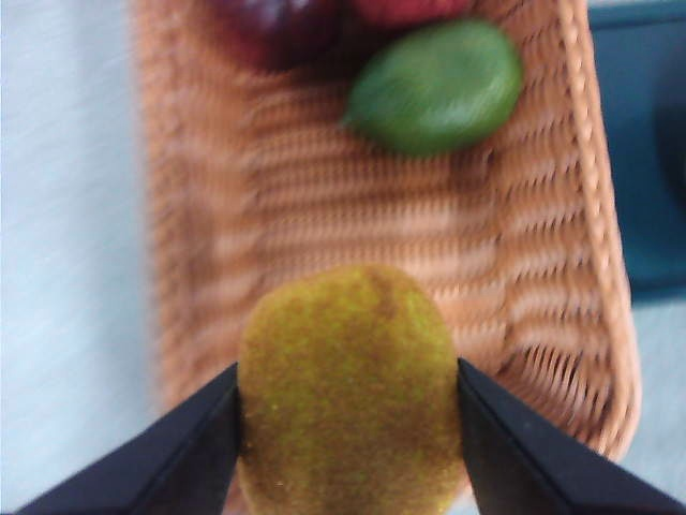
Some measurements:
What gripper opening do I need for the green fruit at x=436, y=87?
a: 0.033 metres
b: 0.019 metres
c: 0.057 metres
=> c: 0.057 metres
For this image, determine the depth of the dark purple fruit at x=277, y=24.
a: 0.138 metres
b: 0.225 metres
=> b: 0.225 metres
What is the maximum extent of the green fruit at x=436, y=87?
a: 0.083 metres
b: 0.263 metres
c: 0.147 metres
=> a: 0.083 metres
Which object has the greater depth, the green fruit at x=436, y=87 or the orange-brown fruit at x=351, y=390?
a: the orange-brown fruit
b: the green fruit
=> b: the green fruit
